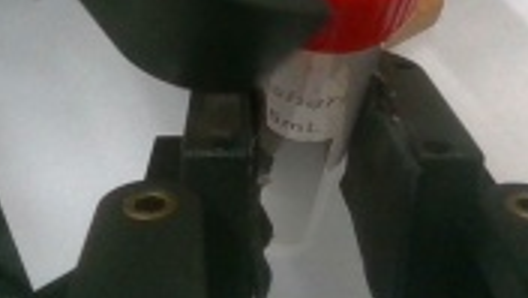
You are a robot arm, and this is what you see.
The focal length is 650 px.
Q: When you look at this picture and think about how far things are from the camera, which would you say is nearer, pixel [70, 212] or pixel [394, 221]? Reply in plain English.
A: pixel [394, 221]
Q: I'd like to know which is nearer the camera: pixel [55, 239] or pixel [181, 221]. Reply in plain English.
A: That would be pixel [181, 221].
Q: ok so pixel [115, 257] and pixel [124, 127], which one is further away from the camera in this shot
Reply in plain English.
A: Pixel [124, 127] sits farther back.
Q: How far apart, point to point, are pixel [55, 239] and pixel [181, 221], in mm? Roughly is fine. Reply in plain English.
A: The distance is about 150 mm.
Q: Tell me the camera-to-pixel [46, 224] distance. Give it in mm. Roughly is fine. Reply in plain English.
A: Somewhere near 208 mm.
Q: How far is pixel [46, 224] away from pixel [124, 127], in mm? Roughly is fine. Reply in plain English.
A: Roughly 40 mm in a straight line.
